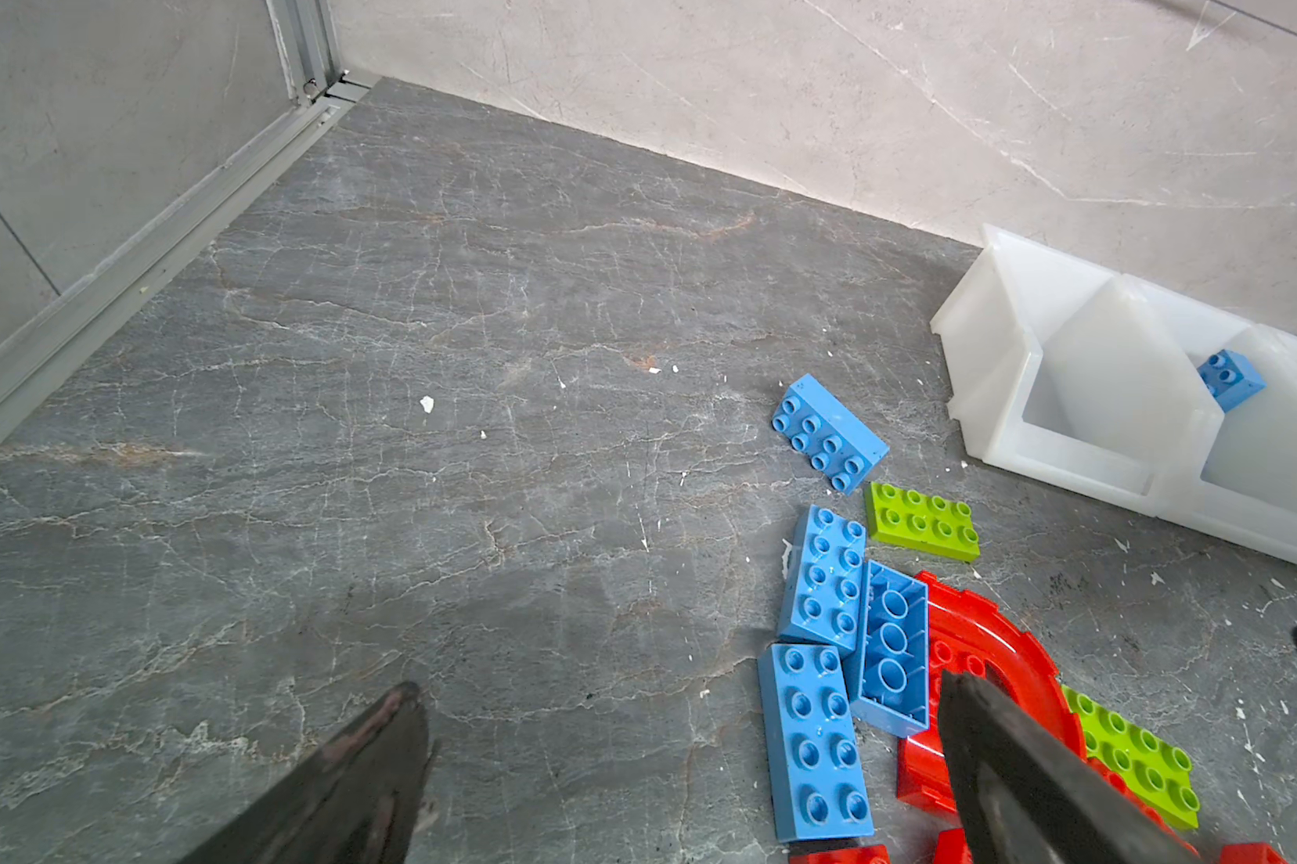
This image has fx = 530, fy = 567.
**Question:** The blue brick at (819, 789) is fixed in place; which horizontal direction should the lime green studded plastic brick at (1153, 766) be shifted to reach it?
(A) right (B) left
**Answer:** (B)

**Question:** Is the blue brick at (819, 789) less than 1.6 centimetres in width?
(A) Yes (B) No
**Answer:** (B)

